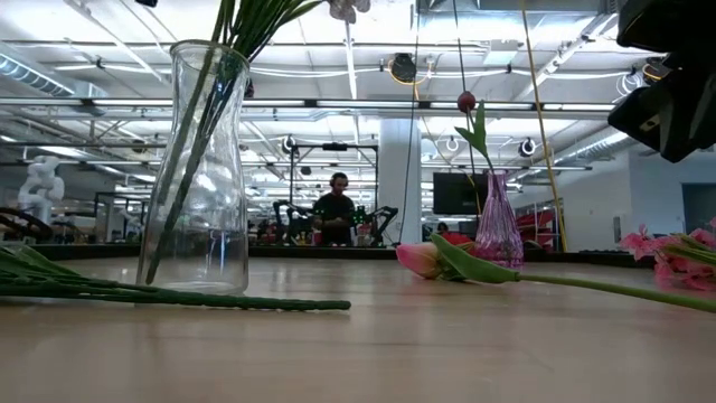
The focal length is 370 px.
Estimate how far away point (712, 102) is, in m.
0.238
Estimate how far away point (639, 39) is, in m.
0.298
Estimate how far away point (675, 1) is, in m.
0.261
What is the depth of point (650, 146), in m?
0.349
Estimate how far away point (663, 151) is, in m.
0.262
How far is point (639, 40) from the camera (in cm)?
29.9
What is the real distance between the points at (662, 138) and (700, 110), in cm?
3.2
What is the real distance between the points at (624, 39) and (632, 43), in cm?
0.8
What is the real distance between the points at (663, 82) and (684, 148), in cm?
6.1
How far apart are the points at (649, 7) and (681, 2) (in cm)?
1.8
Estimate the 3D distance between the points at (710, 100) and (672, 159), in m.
0.042
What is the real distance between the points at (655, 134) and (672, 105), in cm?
8.5
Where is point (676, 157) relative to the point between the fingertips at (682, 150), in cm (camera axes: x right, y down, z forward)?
0.3, 0.4, 0.9
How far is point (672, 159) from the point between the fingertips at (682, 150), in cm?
1.0
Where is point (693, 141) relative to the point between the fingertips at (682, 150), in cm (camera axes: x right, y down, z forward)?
-0.4, -0.4, -1.1
